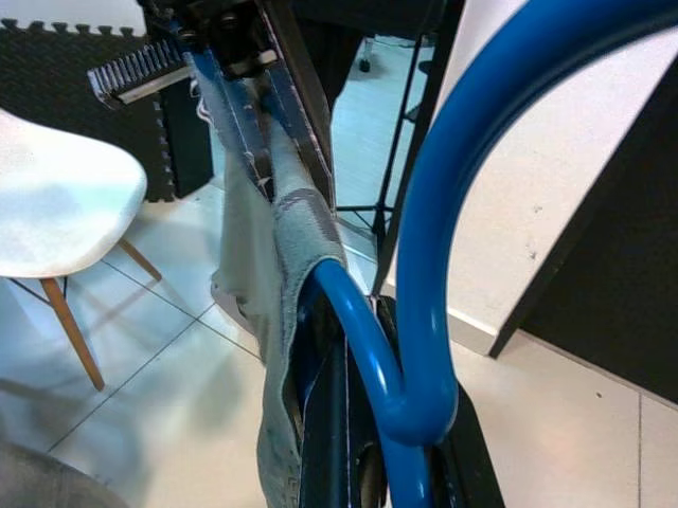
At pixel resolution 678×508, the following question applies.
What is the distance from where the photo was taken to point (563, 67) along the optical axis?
2.40 inches

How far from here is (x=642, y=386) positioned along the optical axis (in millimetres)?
1020

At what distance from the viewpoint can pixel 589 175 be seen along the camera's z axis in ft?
2.472

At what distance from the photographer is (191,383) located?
982 millimetres

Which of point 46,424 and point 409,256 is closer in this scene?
point 409,256

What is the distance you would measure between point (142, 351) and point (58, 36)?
2.520ft

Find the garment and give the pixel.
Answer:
(266,275)

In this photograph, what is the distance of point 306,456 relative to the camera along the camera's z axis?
2.72 inches

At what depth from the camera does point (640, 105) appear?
66.5 cm

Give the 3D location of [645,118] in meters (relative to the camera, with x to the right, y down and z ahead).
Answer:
(0.474, -0.202, 0.658)

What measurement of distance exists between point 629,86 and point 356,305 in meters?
0.779

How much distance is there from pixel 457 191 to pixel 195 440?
3.184ft

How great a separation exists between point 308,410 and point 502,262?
0.921m

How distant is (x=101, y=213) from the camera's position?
2.602ft

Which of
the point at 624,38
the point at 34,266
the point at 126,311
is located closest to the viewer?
the point at 624,38

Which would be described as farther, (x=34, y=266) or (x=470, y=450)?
(x=34, y=266)

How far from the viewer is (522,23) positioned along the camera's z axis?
6.2 cm

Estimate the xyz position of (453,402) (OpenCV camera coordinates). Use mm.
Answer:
(17, 23, 63)
